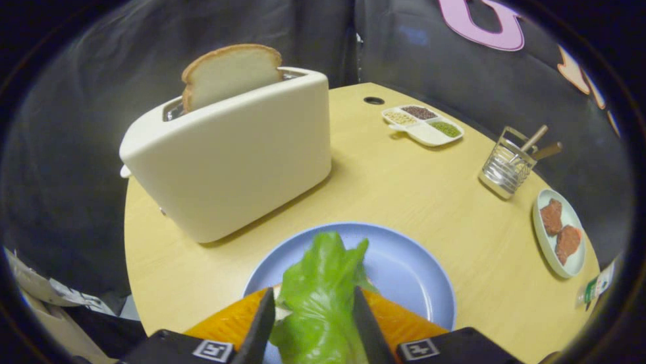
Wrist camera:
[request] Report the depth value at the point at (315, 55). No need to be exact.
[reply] Roughly 63 centimeters.
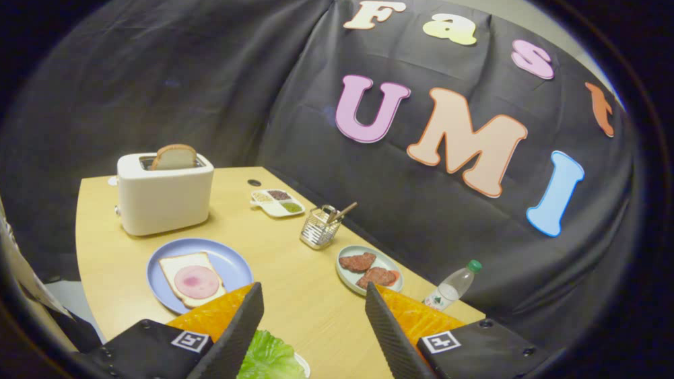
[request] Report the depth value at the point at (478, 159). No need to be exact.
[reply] Roughly 57 centimeters.
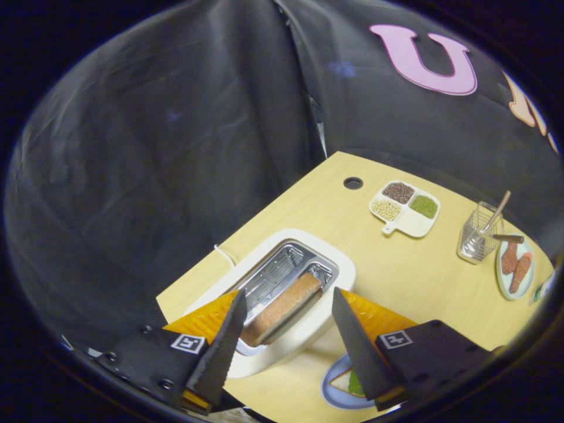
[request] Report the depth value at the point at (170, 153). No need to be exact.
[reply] Roughly 44 centimeters.
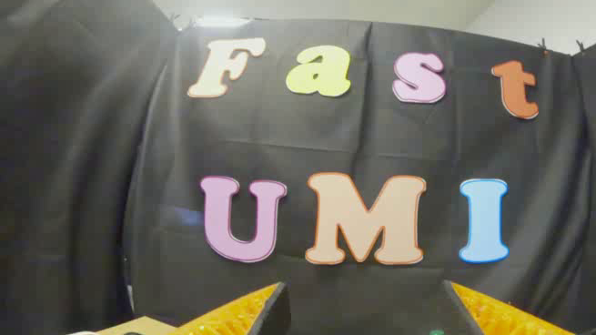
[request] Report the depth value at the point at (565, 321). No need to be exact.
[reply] Roughly 56 centimeters.
